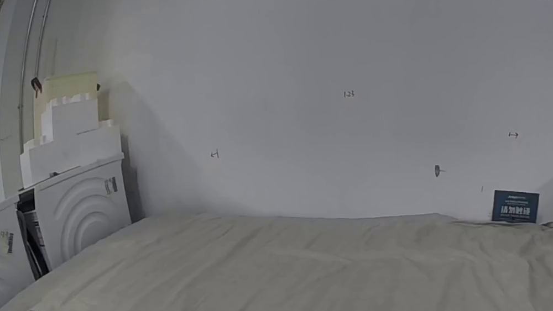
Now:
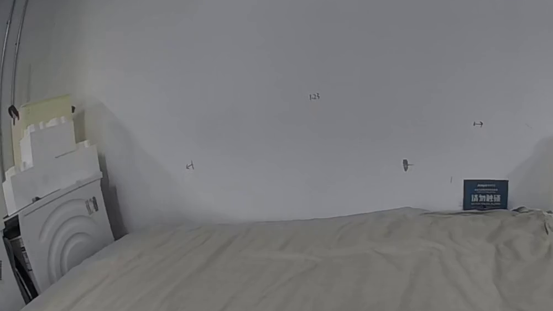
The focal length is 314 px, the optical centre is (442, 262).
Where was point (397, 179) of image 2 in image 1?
[427, 184]
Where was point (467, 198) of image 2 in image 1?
[497, 209]
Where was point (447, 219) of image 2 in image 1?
[476, 229]
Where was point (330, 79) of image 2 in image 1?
[367, 77]
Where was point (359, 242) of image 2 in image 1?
[388, 246]
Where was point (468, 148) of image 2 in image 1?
[501, 159]
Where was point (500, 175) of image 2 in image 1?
[532, 188]
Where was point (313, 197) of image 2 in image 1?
[340, 196]
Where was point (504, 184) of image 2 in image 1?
[534, 197]
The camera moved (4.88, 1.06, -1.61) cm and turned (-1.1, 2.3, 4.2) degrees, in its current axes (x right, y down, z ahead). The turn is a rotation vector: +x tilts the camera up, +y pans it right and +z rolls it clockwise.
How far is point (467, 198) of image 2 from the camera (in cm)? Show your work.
Match in image 1: (497, 209)
Lens distortion: small
Corrected for the turn = (497, 209) rotated by (1.1, -2.3, -4.2) degrees = (480, 200)
Disparity in x = 480 - 467 = 13 px
Pixels from centre = 480 - 442 = 38 px
Depth = (focal length · move right - pixels from centre · move ahead) / disparity = (314 · 4.88 - 38 · (-1.61)) / 13 = (1532.32 - (-61.18)) / 13 = 1593.5 / 13 = 122.6 cm
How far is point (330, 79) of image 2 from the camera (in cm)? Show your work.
Match in image 1: (367, 77)
Lens distortion: too large to triangulate
Estimated depth ≈ 98.3 cm
